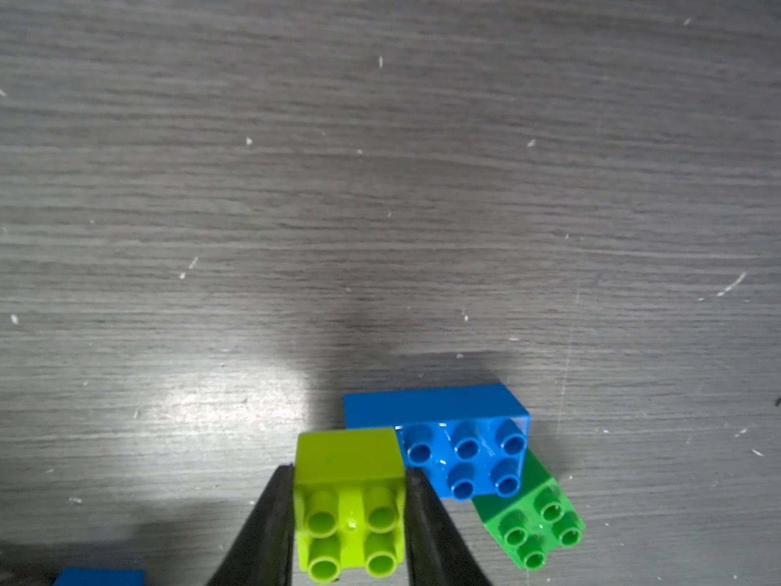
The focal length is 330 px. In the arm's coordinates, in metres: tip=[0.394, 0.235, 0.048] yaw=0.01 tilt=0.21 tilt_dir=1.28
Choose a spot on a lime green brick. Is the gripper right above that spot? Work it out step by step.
Lime green brick: at (351, 527)
Going straight down, the gripper lands at: (362, 482)
Gap right in the image ~ -0.003 m
Gap up in the image ~ -0.005 m
Image right, in the arm's axes = (cos(yaw), sin(yaw)) = (cos(0.01), sin(0.01)) = (1.000, 0.010)
Image up, in the arm's axes = (-sin(yaw), cos(yaw)) = (-0.010, 1.000)
Move = gap right * image right + gap up * image up = -0.003 * (1.000, 0.010) + (-0.005) * (-0.010, 1.000) = (-0.003, -0.005) m
New position = tip + move = (0.394, 0.235) + (-0.003, -0.005) = (0.391, 0.230) m
Distance to move = sqrt((-0.003)**2 + (-0.005)**2) = 0.006 m
Lined up (within 0.02 m)? 0.006 < 0.02, so yes
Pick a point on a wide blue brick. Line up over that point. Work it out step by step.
Wide blue brick: at (433, 407)
Going straight down, the gripper lands at: (362, 482)
Gap right in the image ~ 0.026 m
Gap up in the image ~ 0.009 m
Image right, in the arm's axes = (cos(yaw), sin(yaw)) = (cos(0.01), sin(0.01)) = (1.000, 0.010)
Image up, in the arm's axes = (-sin(yaw), cos(yaw)) = (-0.010, 1.000)
Move = gap right * image right + gap up * image up = 0.026 * (1.000, 0.010) + 0.009 * (-0.010, 1.000) = (0.026, 0.009) m
New position = tip + move = (0.394, 0.235) + (0.026, 0.009) = (0.420, 0.244) m
Distance to move = sqrt(0.026**2 + 0.009**2) = 0.028 m
Lined up to begin with (within 0.02 m)? 0.028 >= 0.02, so no
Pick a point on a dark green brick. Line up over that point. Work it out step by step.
Dark green brick: at (535, 527)
Going straight down, the gripper lands at: (362, 482)
Gap right in the image ~ 0.069 m
Gap up in the image ~ -0.039 m
Image right, in the arm's axes = (cos(yaw), sin(yaw)) = (cos(0.01), sin(0.01)) = (1.000, 0.010)
Image up, in the arm's axes = (-sin(yaw), cos(yaw)) = (-0.010, 1.000)
Move = gap right * image right + gap up * image up = 0.069 * (1.000, 0.010) + (-0.039) * (-0.010, 1.000) = (0.069, -0.038) m
New position = tip + move = (0.394, 0.235) + (0.069, -0.038) = (0.463, 0.197) m
Distance to move = sqrt(0.069**2 + (-0.038)**2) = 0.079 m
Lined up to begin with (within 0.02 m)? 0.079 >= 0.02, so no
